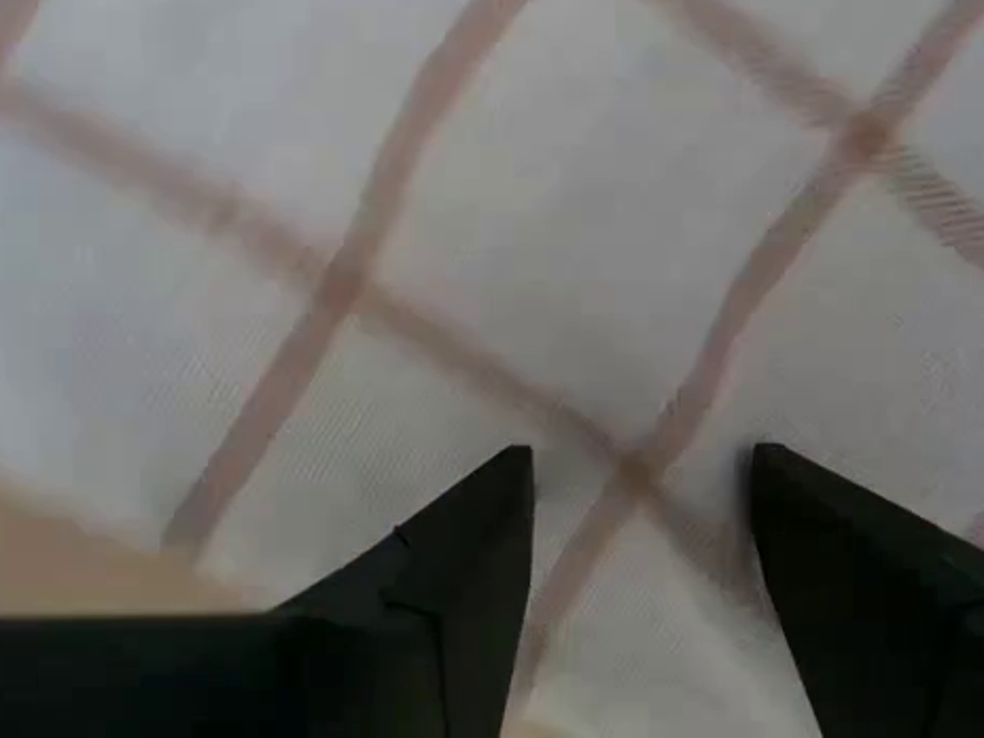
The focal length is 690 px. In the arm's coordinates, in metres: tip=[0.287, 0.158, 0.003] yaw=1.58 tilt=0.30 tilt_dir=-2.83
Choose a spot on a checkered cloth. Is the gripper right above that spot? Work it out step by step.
Checkered cloth: at (832, 215)
Going straight down, the gripper lands at: (650, 478)
Offset right in the image: about 0.029 m
Offset up in the image: about 0.043 m
Image right, in the arm's axes = (cos(yaw), sin(yaw)) = (cos(1.58), sin(1.58)) = (-0.009, 1.000)
Image up, in the arm's axes = (-sin(yaw), cos(yaw)) = (-1.000, -0.009)
Move = offset right * image right + offset up * image up = 0.029 * (-0.009, 1.000) + 0.043 * (-1.000, -0.009) = (-0.043, 0.029) m
New position = tip + move = (0.287, 0.158) + (-0.043, 0.029) = (0.244, 0.187) m
Length of the move = sqrt((-0.043)^2 + 0.029^2) = 0.052 m
Lined up (within 0.02 m)? 0.052 >= 0.02, so no
